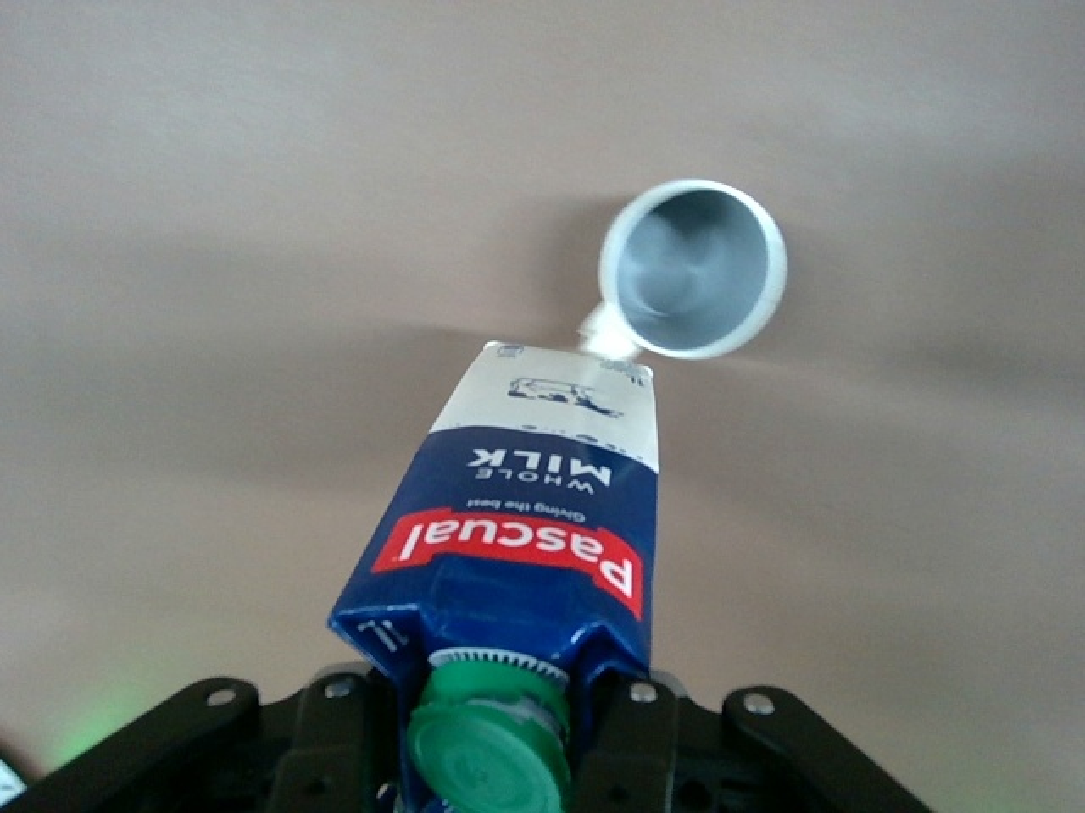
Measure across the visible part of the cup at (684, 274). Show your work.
Actual span ≈ 9.0 cm
Edge pixels: (601, 255), (782, 298)
Apparent span = √((782 − 601)² + (298 − 255)²) = 186 px
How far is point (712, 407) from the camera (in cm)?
42.2
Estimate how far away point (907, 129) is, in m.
0.37
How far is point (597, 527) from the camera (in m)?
0.14
